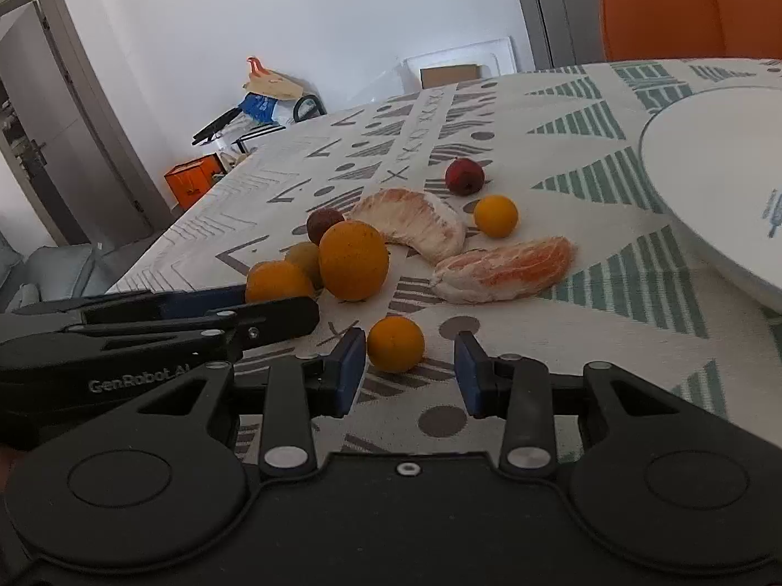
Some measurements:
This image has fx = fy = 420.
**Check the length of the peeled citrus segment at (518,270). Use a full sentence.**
At full length, the peeled citrus segment at (518,270) measures close to 0.066 m.

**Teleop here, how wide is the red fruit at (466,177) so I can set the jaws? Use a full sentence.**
The real-world width of the red fruit at (466,177) is close to 0.025 m.

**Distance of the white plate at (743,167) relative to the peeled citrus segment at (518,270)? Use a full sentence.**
The peeled citrus segment at (518,270) and the white plate at (743,167) are 0.159 m apart.

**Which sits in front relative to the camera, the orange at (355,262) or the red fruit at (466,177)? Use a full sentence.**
From the camera's viewpoint, the closer of the orange at (355,262) and the red fruit at (466,177) is the orange.

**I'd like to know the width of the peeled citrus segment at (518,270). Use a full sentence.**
Measured across, the peeled citrus segment at (518,270) comes to 0.023 m.

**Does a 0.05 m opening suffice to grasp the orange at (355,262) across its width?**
yes

